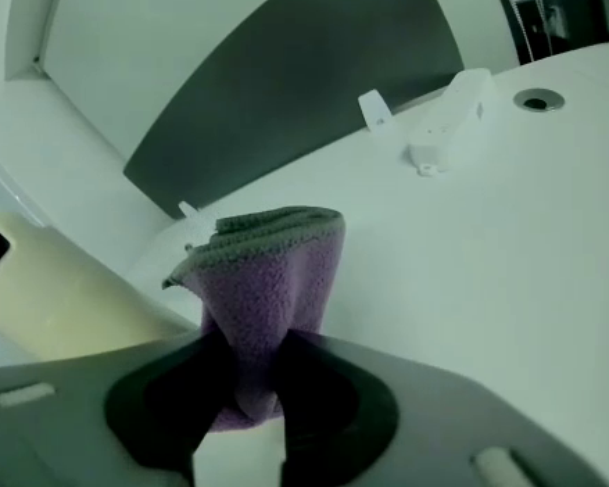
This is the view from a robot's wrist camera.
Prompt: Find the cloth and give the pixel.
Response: [269, 269]

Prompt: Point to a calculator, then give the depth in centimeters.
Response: I can't see the calculator here.

